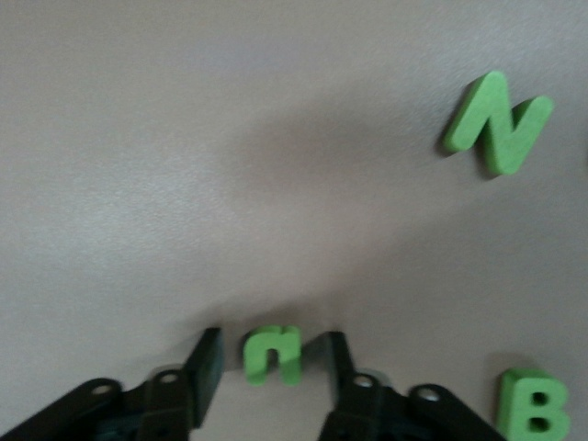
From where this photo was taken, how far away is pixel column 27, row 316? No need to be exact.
roughly 151 mm

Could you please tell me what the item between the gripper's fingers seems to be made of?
It seems to be made of foam or plastic.

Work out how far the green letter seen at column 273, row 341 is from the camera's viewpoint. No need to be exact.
roughly 146 mm

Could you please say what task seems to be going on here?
The gripper seems to be picking up or placing a green letter on a flat surface.

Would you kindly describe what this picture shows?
A black two-fingered gripper is around a small green letter on a plain greyish surface, with two more green letters, an N and a B, towards the right.

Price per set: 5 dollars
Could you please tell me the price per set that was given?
5 dollars

